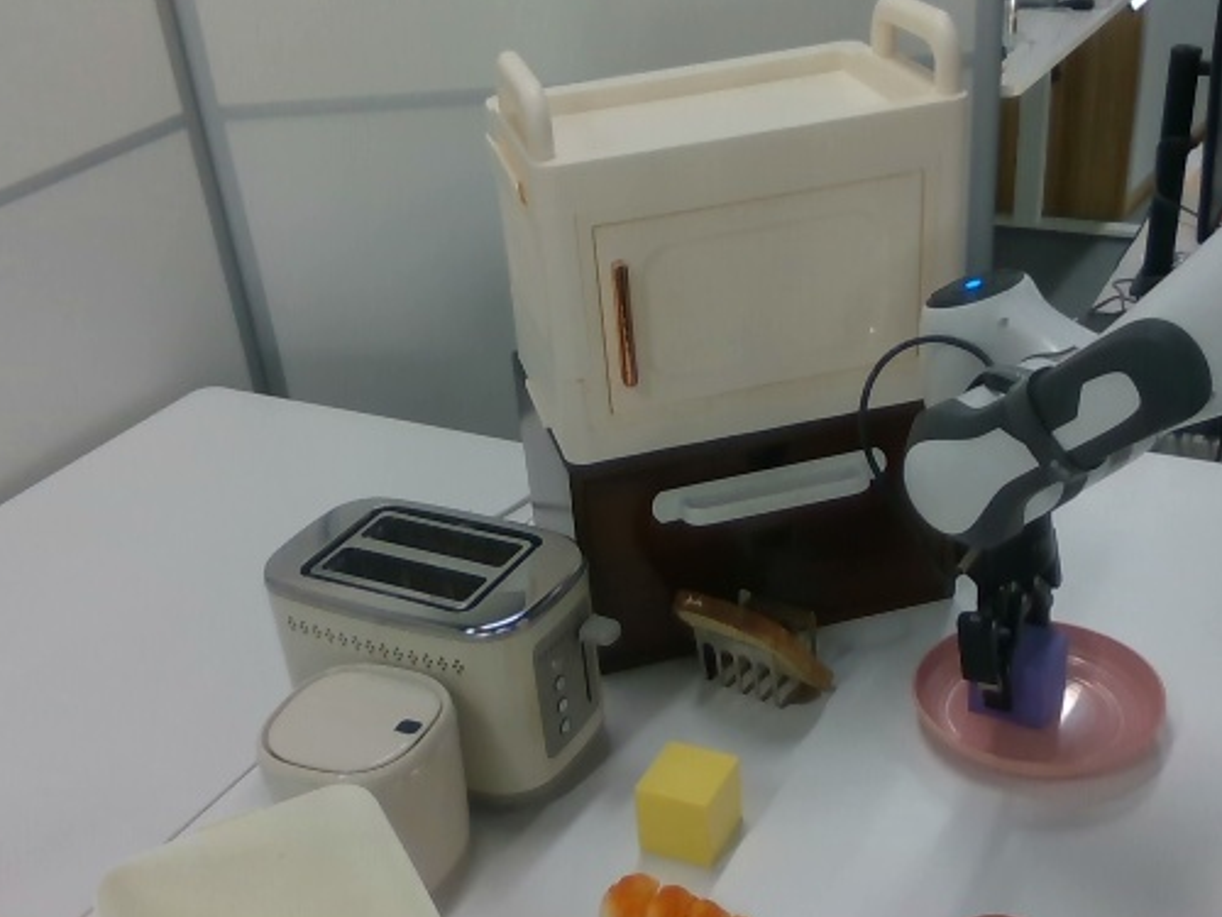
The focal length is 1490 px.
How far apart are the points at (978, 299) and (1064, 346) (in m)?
0.07
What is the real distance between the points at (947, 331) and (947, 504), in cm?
14.2
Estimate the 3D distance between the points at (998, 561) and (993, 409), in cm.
24.0
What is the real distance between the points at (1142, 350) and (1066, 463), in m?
0.09
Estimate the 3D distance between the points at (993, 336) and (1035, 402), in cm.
15.5
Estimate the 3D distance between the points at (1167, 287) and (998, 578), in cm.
36.2
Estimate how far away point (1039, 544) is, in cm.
112.0
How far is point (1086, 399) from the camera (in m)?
0.84
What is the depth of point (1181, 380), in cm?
79.3
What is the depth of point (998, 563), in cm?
112.3
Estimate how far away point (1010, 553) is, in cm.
111.6
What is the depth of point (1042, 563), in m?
1.13
